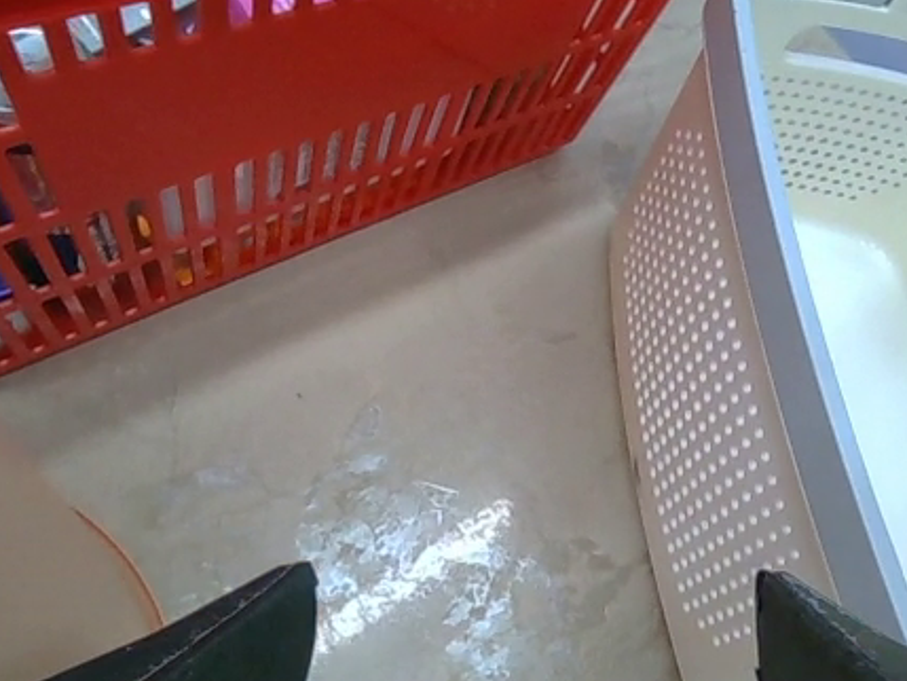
distance from fingertips to the red basket at x=134, y=119	0.24 m
